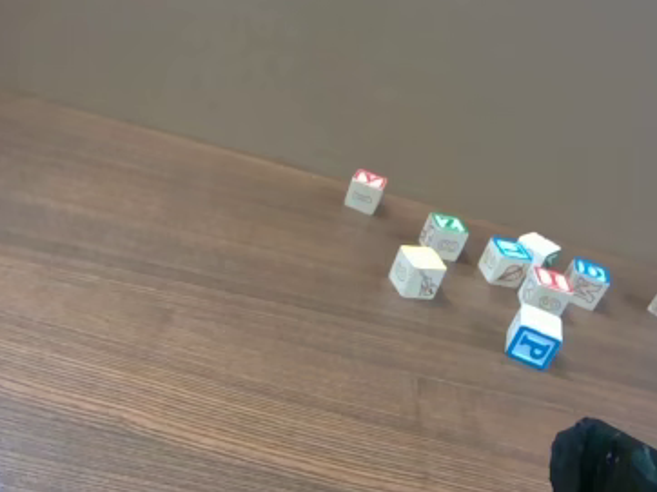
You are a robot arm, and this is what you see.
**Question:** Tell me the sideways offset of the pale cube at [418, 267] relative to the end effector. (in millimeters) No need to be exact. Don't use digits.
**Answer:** one hundred one millimetres to the right

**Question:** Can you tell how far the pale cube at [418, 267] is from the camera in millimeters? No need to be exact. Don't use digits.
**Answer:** four hundred fifty-four millimetres

